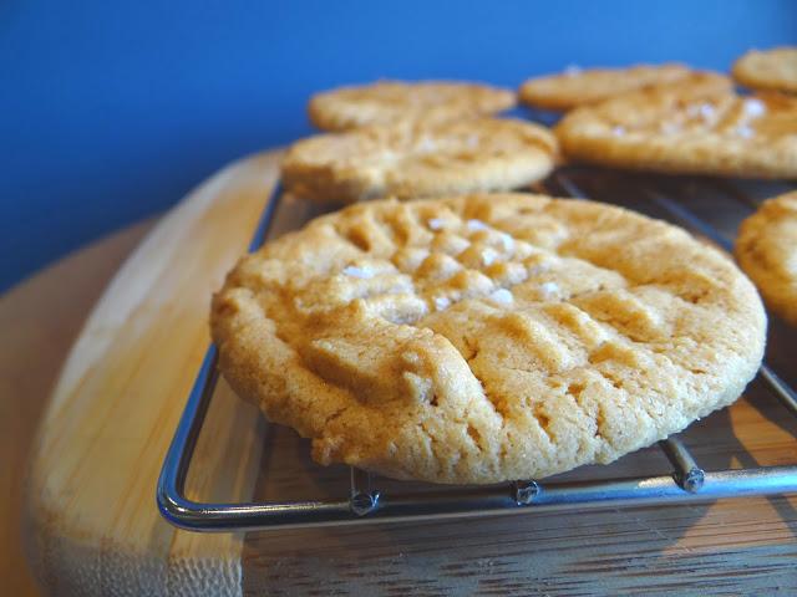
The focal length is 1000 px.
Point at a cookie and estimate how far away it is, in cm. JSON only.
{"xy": [485, 336], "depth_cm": 13.3}
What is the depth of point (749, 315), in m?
0.135
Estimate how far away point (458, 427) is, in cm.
11.9
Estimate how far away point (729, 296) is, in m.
0.139
